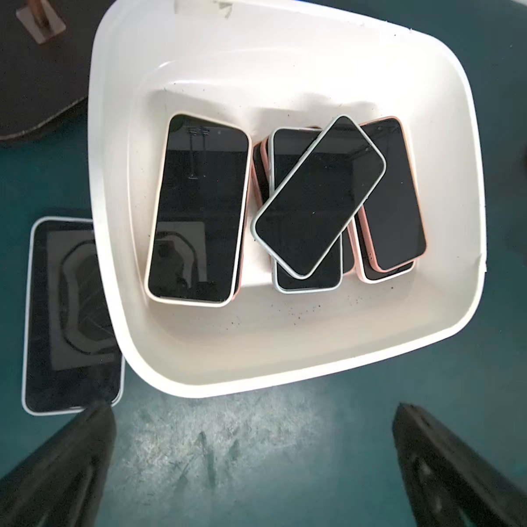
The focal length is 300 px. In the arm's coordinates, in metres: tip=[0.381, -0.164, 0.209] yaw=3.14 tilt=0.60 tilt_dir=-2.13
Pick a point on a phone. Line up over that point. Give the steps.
Phone: pixel (202, 191)
Spot straight below the gripper: (185, 320)
Error right in the image ≈ 0.010 m
Error up in the image ≈ 0.106 m
Image right, in the arm's axes = (cos(yaw), sin(yaw)) = (cos(3.14), sin(3.14)) = (-1.000, 0.002)
Image up, in the arm's axes = (-sin(yaw), cos(yaw)) = (-0.002, -1.000)
Move = error right × image right + error up × image up = 0.010 × (-1.000, 0.002) + 0.106 × (-0.002, -1.000) = (-0.010, -0.106) m
Target = tip + move = (0.381, -0.164) + (-0.010, -0.106) = (0.371, -0.270) m
Distance to move = √((-0.010)² + (-0.106)²) = 0.106 m
Lined up before the move (within 0.02 m)? 0.106 ≥ 0.02, so no
